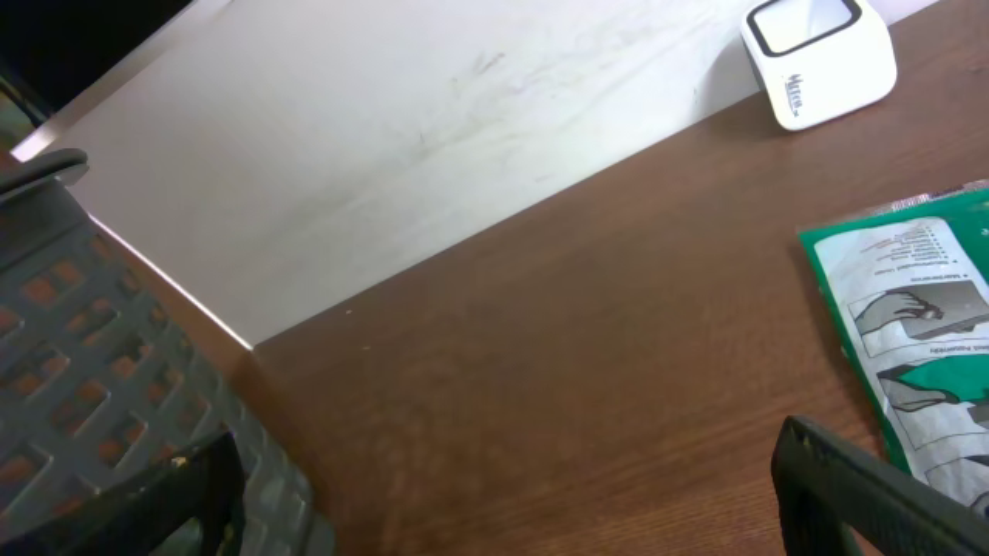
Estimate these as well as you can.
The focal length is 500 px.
The horizontal offset in the image from the tool tip to the packet near (901, 260) is 8.5 inches to the right.
In the gripper's forward direction, the gap from the tips to the packet near (901, 260) measures 6.7 inches.
